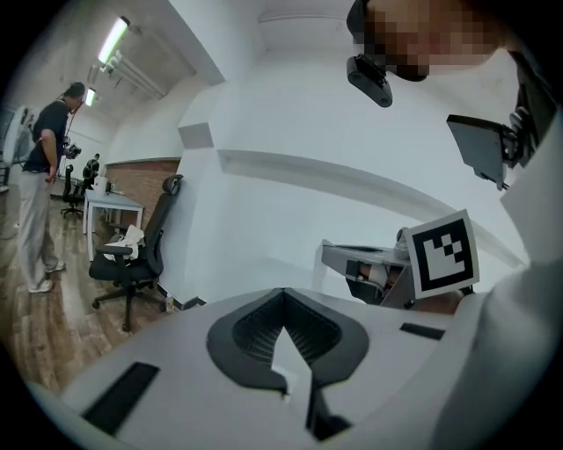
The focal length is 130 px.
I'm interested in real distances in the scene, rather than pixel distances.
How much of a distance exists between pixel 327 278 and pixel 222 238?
909mm

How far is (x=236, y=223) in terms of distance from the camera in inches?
42.20

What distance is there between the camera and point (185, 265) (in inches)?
36.76

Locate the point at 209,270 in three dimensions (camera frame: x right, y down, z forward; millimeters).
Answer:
(-663, 426, 1108)

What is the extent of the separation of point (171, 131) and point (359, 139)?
6.837 ft

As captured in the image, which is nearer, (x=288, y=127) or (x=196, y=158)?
(x=288, y=127)

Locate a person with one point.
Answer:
(39, 194)

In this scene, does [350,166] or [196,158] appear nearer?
[350,166]

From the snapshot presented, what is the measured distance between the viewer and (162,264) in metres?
0.871

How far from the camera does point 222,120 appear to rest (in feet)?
2.904

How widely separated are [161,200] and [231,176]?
66.0 cm

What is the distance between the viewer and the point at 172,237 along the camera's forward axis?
38.20 inches

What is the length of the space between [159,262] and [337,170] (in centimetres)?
154.2

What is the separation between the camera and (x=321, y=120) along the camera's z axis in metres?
0.792

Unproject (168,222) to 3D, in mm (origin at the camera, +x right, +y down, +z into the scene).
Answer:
(-1022, -14, 990)

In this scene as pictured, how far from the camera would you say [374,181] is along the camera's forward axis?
799 millimetres

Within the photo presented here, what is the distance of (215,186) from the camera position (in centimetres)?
107.4
